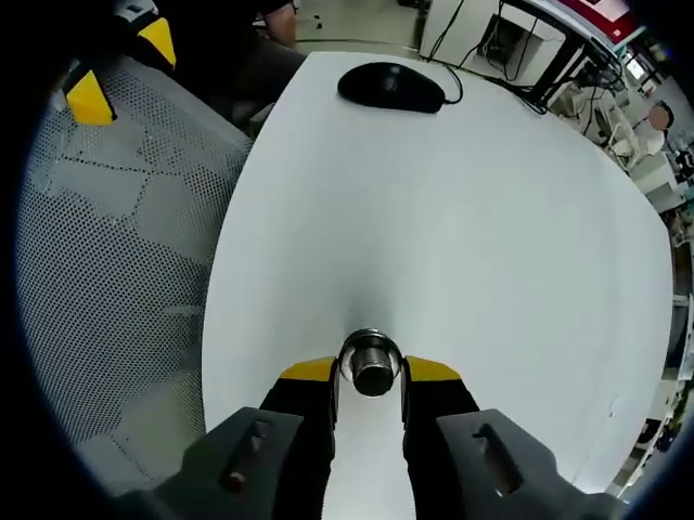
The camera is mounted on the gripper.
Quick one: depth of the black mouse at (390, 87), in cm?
approx. 18.1 centimeters
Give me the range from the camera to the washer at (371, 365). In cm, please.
approx. 9.5 centimeters
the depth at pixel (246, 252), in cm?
approx. 17.2 centimeters
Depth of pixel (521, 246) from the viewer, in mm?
approx. 176 millimeters
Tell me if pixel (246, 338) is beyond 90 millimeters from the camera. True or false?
true
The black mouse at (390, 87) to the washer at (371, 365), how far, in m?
approx. 0.235 meters
